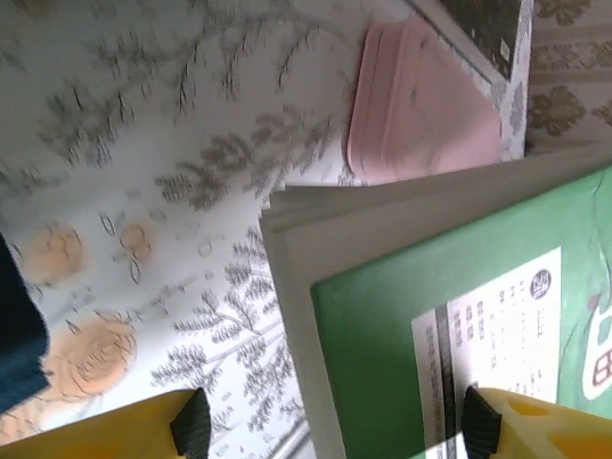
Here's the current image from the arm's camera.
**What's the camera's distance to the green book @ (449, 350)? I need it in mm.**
Close to 83 millimetres.

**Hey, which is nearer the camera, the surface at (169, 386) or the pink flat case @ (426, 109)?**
Should be the surface at (169, 386).

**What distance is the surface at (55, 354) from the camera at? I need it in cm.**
13.9 centimetres from the camera.

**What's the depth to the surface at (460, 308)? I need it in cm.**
8.2 centimetres.

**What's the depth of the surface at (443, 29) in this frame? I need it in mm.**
The camera is 308 millimetres from the surface at (443, 29).

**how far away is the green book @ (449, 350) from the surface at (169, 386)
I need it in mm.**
129 millimetres

